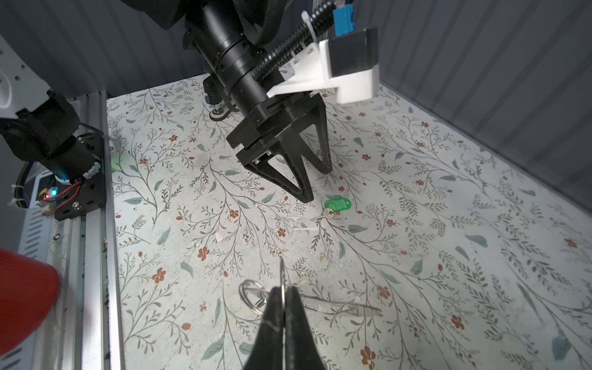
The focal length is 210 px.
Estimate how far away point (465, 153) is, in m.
0.44
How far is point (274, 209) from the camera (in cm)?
36.2
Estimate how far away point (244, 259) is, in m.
0.31
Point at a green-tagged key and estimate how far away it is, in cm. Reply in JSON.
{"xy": [340, 204], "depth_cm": 36.6}
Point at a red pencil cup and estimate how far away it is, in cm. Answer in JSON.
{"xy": [40, 284], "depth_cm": 26.5}
